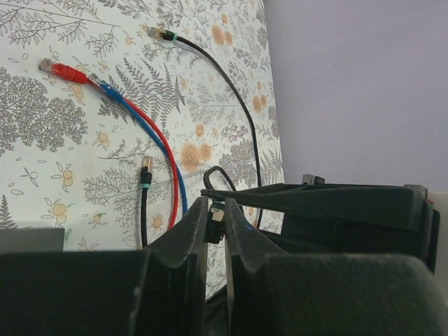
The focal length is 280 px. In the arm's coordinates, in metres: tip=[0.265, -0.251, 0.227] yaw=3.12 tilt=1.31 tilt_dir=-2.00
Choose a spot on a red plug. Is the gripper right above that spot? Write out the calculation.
Red plug: pixel (59, 70)
Where the gripper would land: (39, 213)
Offset right in the picture ≈ -0.007 m, ignoring height (the point only appears right of the landing spot because of the viewpoint)
Offset up in the picture ≈ 0.144 m
Picture right, in the arm's axes = (cos(yaw), sin(yaw)) = (cos(3.12), sin(3.12)) = (-1.000, 0.022)
Picture up, in the arm's axes = (-sin(yaw), cos(yaw)) = (-0.022, -1.000)
Move = offset right * picture right + offset up * picture up = -0.007 * (-1.000, 0.022) + 0.144 * (-0.022, -1.000) = (0.004, -0.144) m
New position = tip + move = (0.265, -0.251) + (0.004, -0.144) = (0.269, -0.395) m
Distance to move = sqrt(0.004^2 + (-0.144)^2) = 0.144 m
Lined up (within 0.02 m)? 0.144 >= 0.02, so no
